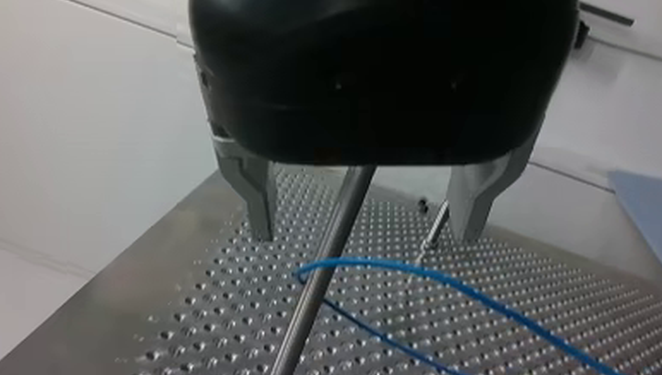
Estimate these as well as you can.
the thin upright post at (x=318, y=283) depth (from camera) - 24.7 cm.
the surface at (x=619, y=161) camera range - 136.0 cm.
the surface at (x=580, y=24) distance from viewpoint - 122.0 cm.
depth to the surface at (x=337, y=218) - 23.6 cm.
